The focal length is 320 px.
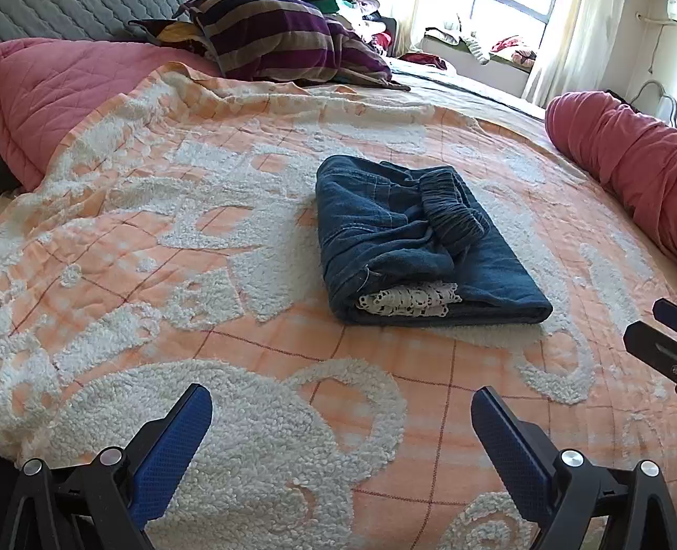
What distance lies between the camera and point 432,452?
157mm

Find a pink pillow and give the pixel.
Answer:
[60,95]

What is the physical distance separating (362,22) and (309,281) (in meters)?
2.021

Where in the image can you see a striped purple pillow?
[282,32]

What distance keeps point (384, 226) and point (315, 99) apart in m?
0.402

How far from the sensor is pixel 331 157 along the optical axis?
1.066ft

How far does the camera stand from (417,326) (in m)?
0.225

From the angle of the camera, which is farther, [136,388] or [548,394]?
[548,394]

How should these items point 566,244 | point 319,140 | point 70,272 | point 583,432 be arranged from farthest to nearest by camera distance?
point 319,140 > point 566,244 > point 70,272 > point 583,432

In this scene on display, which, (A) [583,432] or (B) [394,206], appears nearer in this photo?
(A) [583,432]

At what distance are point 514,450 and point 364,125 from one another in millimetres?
554

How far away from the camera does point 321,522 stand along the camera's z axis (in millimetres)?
125

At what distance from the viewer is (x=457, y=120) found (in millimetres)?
622

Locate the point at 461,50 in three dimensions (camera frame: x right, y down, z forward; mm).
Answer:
(1020, -1930, 2105)

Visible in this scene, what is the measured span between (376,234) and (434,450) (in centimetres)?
14.5

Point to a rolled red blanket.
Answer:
[660, 180]

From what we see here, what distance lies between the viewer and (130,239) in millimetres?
250

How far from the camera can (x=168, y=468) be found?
0.230ft

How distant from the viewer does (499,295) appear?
23.5cm

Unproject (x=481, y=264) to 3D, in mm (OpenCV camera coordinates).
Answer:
(127, -11, 269)
